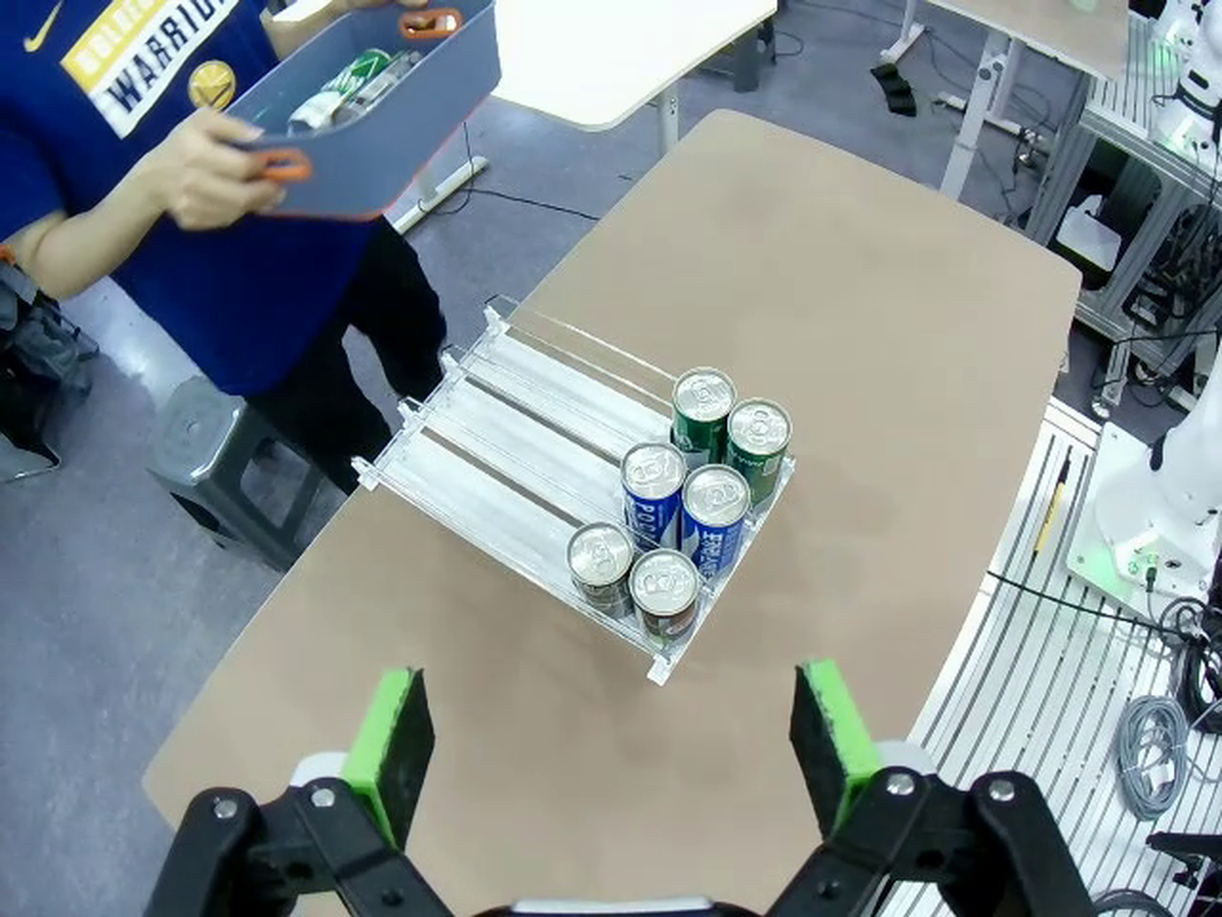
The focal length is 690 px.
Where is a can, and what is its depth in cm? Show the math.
Location: (715, 491)
Edges: (684, 521), (743, 521)
Size in the image = 743 - 684 = 59 px
True size ≈ 4.4 cm
Depth = focal length · true size / size in the image = 690 · 4.4 / 59 = 51.5 cm
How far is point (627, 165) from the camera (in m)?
2.186
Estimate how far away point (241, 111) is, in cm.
52.9
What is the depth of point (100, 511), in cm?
172.7
